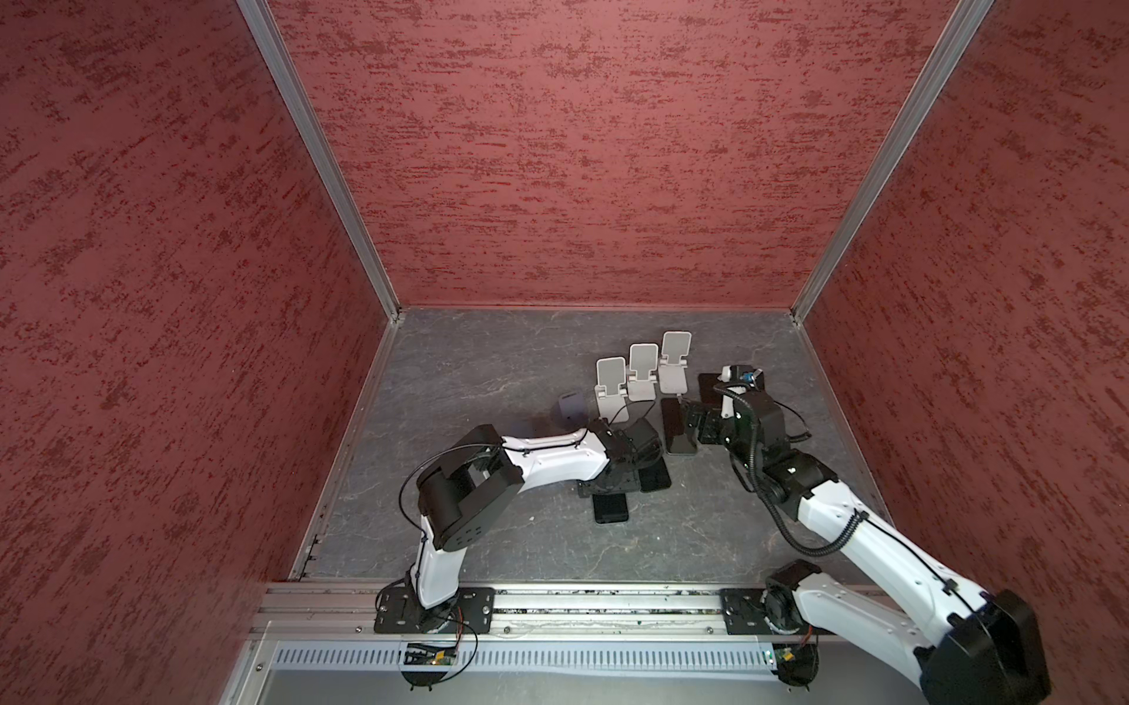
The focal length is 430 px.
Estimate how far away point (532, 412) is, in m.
1.016
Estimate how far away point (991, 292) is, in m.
0.696
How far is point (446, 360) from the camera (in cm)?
111.2
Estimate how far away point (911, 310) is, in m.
0.865
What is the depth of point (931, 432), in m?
0.810
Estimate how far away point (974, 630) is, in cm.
39.8
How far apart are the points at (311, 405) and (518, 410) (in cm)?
43.8
